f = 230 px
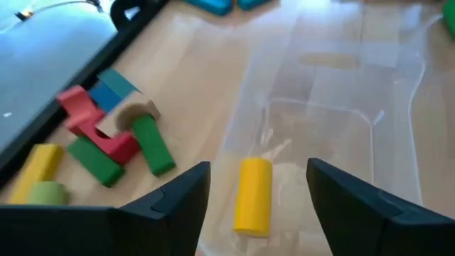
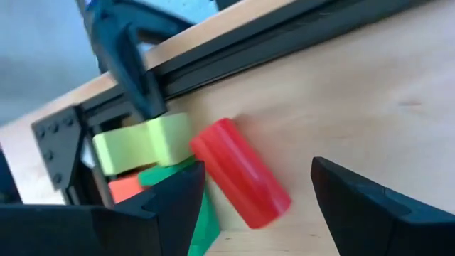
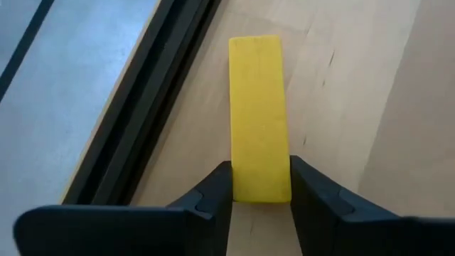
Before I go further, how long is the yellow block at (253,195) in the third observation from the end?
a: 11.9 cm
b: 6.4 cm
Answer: b
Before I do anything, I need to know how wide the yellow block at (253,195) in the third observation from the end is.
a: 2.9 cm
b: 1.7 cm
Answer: a
